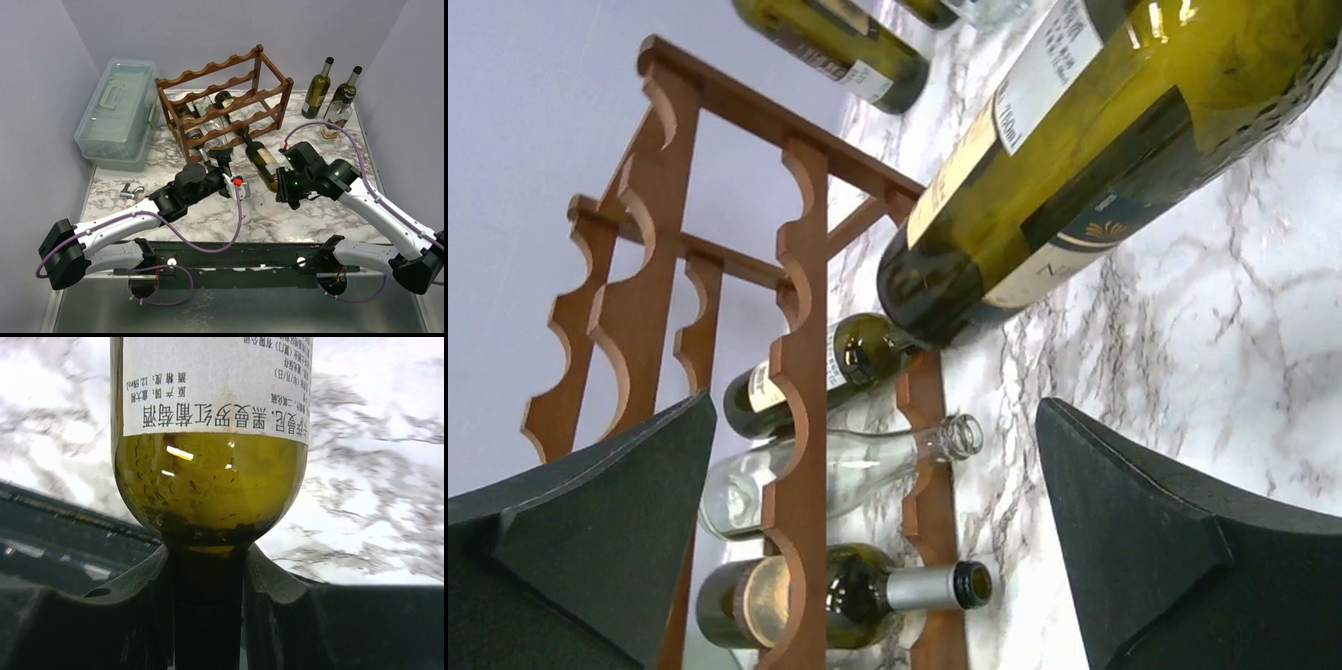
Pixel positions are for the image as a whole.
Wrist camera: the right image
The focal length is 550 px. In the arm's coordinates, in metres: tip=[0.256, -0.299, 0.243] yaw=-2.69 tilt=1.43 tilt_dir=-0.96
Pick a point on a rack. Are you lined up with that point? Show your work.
Rack: pixel (799, 322)
Where the gripper would land if it went straight down: (1208, 511)
Offset right in the picture: about -0.185 m
Offset up in the picture: about 0.138 m
Picture right, in the arm's axes = (cos(yaw), sin(yaw)) = (cos(-2.69), sin(-2.69)) = (-0.900, -0.436)
Picture up, in the arm's axes = (-sin(yaw), cos(yaw)) = (0.436, -0.900)
Move = offset right * picture right + offset up * picture up = -0.185 * (-0.900, -0.436) + 0.138 * (0.436, -0.900) = (0.227, -0.044) m
Goal = tip + move = (0.256, -0.299) + (0.227, -0.044) = (0.483, -0.343) m
Length of the move = sqrt(0.227^2 + (-0.044)^2) = 0.231 m
Lined up (within 0.02 m)? 0.231 >= 0.02, so no
